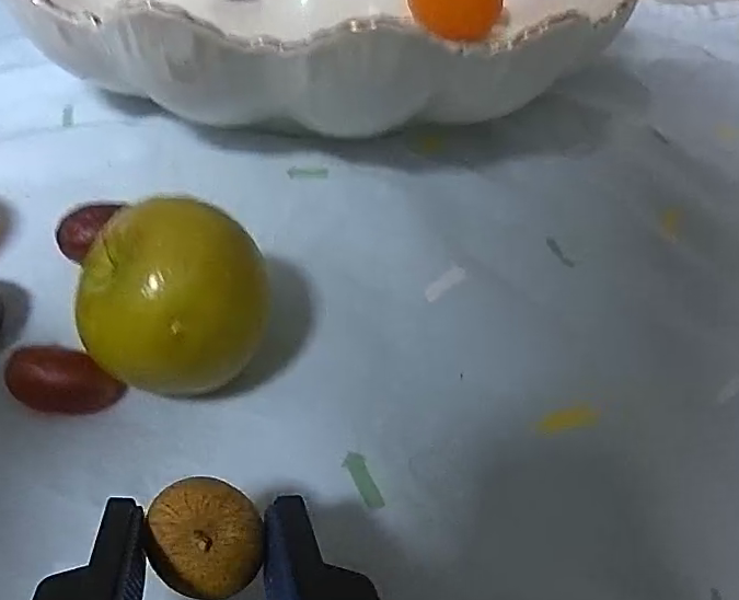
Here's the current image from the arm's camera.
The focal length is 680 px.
1. How far is it from the small tan round fruit near (203, 540) over to point (332, 535)? A rough figure will do. Reply in plain English.
Around 4 centimetres.
2. In this picture, how far from the camera is point (150, 206)? A rough figure will do. Reply in plain English.
Approximately 15 centimetres.
3. What depth does the camera see point (332, 535) at? A rough figure will do. Reply in plain English.
Around 14 centimetres.
4. Of the two, the small tan round fruit near (203, 540) and point (512, 445), which one is farther back? Reply in plain English.
The farther one is point (512, 445).
